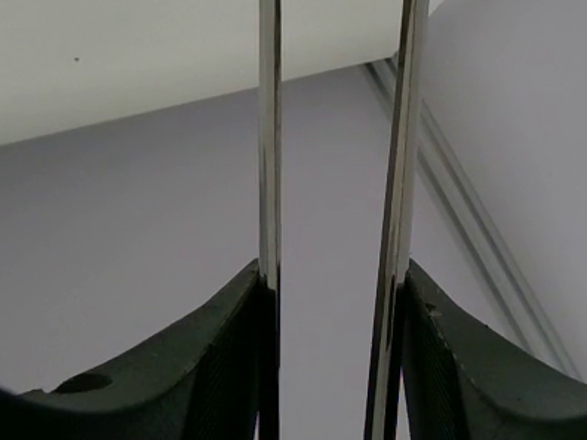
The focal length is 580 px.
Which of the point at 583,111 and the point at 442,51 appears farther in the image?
the point at 442,51

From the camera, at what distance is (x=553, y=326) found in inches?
20.85

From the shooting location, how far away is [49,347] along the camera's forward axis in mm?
392

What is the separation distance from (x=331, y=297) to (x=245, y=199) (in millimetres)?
106

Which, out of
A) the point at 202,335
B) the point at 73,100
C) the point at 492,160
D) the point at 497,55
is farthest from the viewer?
the point at 492,160

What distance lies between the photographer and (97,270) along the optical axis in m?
0.417

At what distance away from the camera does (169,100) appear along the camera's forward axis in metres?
0.425

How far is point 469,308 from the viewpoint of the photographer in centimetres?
52.5

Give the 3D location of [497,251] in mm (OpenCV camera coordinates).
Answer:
(196, 30, 545)

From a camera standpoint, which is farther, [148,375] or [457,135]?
[457,135]

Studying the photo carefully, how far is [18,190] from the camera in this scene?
0.411 metres

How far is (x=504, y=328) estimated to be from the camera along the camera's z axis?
533mm

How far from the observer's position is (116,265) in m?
0.423

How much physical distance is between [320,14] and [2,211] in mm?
255

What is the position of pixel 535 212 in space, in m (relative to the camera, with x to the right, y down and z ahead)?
(0.217, -0.006, 0.504)

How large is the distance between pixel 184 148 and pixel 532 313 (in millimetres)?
349

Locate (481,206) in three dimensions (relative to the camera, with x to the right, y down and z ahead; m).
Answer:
(0.182, -0.013, 0.550)

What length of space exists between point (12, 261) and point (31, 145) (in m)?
0.081

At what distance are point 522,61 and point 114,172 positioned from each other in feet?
1.108

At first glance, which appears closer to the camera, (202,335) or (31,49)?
(202,335)

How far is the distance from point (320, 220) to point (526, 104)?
20.1 centimetres

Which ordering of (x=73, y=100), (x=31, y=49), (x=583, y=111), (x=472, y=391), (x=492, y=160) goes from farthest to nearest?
1. (x=492, y=160)
2. (x=583, y=111)
3. (x=73, y=100)
4. (x=31, y=49)
5. (x=472, y=391)

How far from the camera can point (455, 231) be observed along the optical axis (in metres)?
0.548
